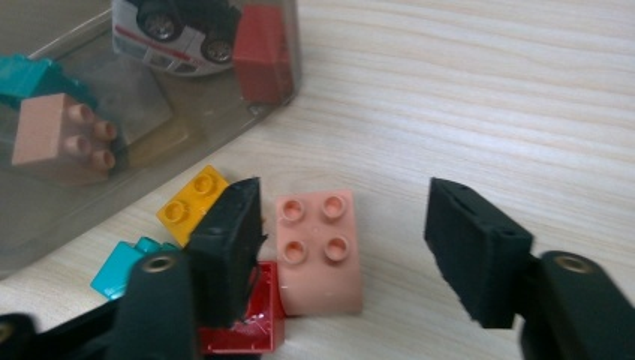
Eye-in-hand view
If you sort the pink brick at (x=65, y=137) and the block at (x=316, y=242) by negative x ascending, which is at index 0, the pink brick at (x=65, y=137) or the block at (x=316, y=242)? The block.
Consider two statements: the pink brick at (x=65, y=137) is to the right of the block at (x=316, y=242), and the pink brick at (x=65, y=137) is to the left of the block at (x=316, y=242). Which statement holds, the second claim or the first claim? The second claim.
If you crop this photo a little at a time from the bottom edge, which of the block at (x=316, y=242) or the pink brick at (x=65, y=137) gets cut off first? The block.
